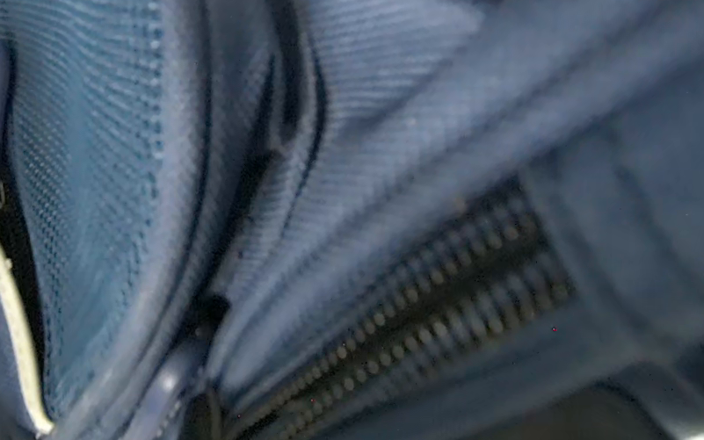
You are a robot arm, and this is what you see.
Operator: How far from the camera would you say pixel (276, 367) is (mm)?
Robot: Approx. 95 millimeters
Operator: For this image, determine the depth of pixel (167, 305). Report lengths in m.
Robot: Approx. 0.099 meters
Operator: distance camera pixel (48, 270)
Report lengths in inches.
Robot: Approx. 4.9 inches
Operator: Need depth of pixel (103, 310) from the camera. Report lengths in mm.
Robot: Approx. 108 millimeters
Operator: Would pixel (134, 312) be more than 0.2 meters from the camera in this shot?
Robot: No
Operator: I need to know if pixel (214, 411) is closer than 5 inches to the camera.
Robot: Yes
